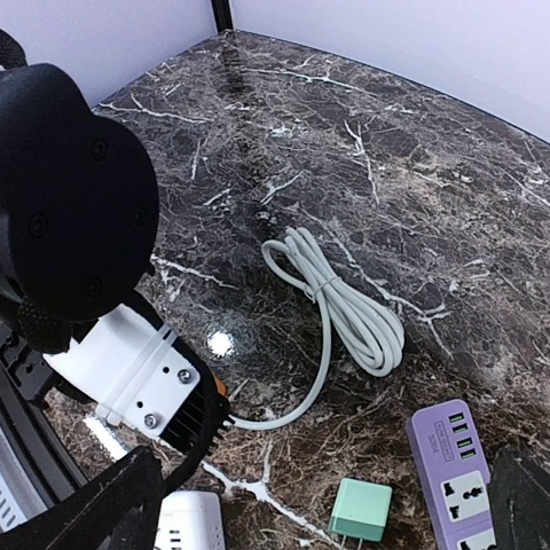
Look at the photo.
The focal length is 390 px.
Operator: If a scanner read the photo column by column starting from the right, which would it reach first: the green plug near (360, 510) or the purple power strip near (457, 458)?
(1) the green plug
(2) the purple power strip
Robot: 2
Operator: Moving from the purple power strip near (457, 458) to the green plug near (360, 510), does the horizontal pixel coordinate increase?
(1) yes
(2) no
Robot: 2
